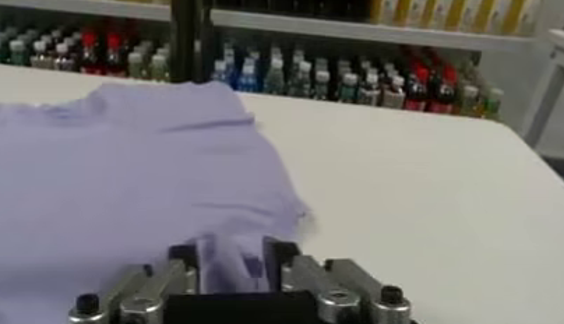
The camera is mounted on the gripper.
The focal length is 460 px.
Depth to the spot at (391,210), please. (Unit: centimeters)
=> 36.0
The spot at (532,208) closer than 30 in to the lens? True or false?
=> true
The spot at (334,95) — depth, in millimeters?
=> 1405
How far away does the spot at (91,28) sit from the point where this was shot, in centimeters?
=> 136.9
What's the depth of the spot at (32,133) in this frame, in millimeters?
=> 391
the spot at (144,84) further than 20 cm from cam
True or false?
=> true
